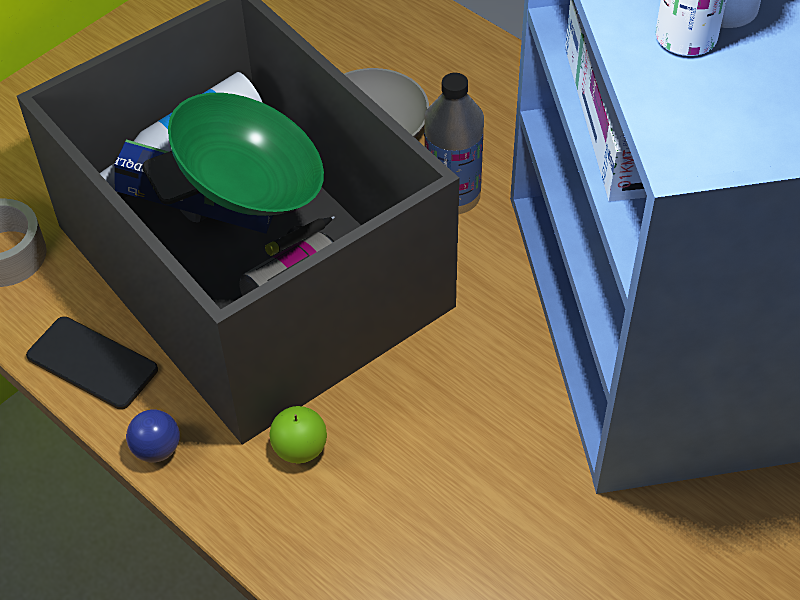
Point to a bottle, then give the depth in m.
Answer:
(457, 136), 1.556 m

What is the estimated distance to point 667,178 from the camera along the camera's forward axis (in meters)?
1.07

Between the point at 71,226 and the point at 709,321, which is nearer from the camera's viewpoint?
the point at 709,321

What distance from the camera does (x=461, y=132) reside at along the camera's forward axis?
1555 mm

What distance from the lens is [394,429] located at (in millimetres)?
1474

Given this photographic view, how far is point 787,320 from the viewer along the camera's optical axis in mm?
1222

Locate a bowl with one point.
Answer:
(244, 154)

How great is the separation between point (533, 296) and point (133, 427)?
48.5 cm

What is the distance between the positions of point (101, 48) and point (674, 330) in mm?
996

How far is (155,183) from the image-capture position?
148.5 cm

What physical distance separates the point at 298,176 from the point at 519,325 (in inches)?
12.08

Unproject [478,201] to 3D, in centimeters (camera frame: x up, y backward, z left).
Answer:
(12.2, -167.3, -9.7)

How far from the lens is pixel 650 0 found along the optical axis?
3.926ft

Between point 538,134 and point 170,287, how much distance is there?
17.66 inches

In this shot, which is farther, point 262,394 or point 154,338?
point 154,338

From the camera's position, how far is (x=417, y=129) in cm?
172.3

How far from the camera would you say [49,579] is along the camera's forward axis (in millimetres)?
2092

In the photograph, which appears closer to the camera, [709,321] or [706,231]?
[706,231]

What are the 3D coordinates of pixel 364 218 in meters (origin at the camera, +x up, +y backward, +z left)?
(0.098, -1.630, 0.043)
